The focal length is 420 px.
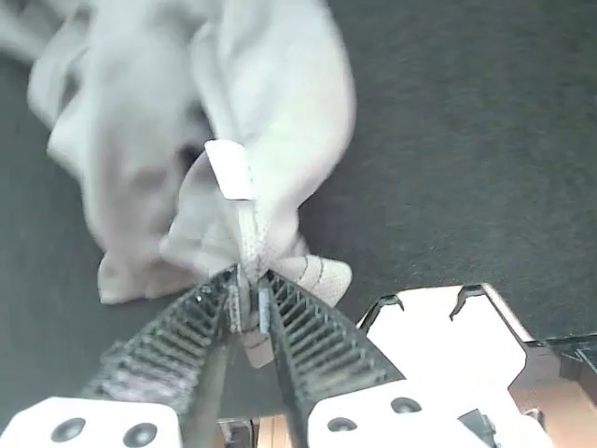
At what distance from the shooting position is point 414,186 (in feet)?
0.768

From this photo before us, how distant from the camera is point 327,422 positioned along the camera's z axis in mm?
73

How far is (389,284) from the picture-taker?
0.252 m

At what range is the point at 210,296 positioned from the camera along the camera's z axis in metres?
0.115

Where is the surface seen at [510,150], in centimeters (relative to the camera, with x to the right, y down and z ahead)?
(11.6, -3.5, 22.2)

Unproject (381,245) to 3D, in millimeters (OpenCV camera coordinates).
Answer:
(54, 16, 246)

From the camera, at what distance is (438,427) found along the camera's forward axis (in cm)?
7.2

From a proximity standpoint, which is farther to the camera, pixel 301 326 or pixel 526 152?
pixel 526 152

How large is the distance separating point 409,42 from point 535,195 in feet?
0.345

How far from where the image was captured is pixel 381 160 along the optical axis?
9.12 inches

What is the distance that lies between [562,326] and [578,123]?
0.379 feet

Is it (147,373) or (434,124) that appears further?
(434,124)

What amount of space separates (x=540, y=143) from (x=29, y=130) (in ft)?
0.935

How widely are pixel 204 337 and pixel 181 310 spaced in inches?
0.48

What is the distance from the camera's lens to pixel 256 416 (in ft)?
0.945

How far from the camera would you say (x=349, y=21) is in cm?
21.4

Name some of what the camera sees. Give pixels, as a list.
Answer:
- grey shirt [270,113]
